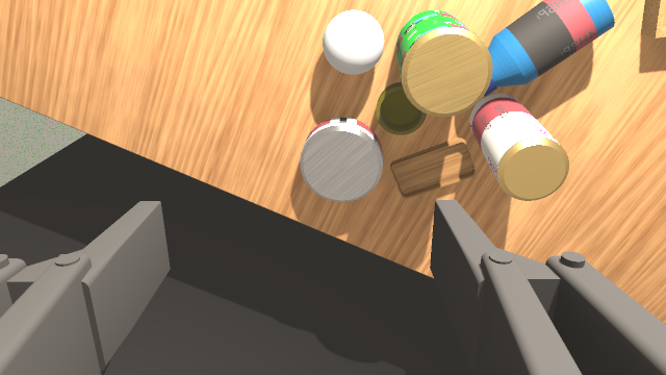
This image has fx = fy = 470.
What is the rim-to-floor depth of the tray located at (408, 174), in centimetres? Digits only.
1
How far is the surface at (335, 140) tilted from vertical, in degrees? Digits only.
90
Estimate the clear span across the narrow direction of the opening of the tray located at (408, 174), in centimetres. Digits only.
4
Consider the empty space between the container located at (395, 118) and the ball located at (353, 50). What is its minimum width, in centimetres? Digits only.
3
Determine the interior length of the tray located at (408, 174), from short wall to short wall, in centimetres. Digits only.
8
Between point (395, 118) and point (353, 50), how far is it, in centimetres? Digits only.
10
